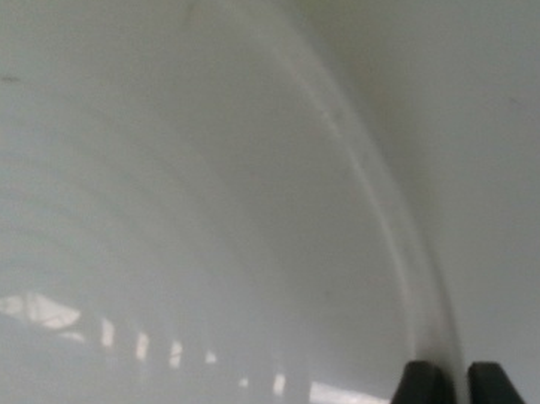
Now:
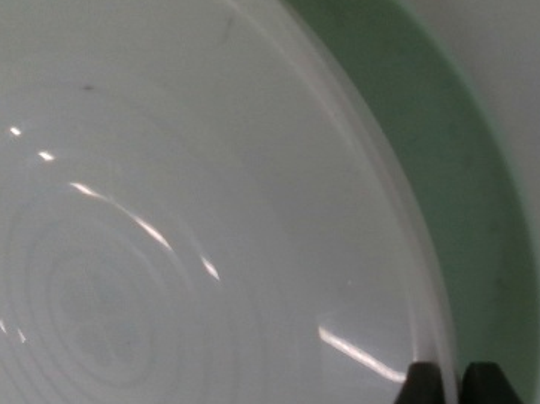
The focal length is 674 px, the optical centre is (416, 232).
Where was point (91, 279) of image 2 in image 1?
out of view
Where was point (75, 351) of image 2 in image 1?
out of view
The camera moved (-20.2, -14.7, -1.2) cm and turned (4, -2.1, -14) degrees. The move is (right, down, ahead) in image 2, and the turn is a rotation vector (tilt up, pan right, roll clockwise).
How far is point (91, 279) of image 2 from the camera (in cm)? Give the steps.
In image 1: out of view, so can't triangulate
Depth ≈ 18.6 cm
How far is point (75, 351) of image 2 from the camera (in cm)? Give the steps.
In image 1: out of view, so can't triangulate
Depth ≈ 19.5 cm
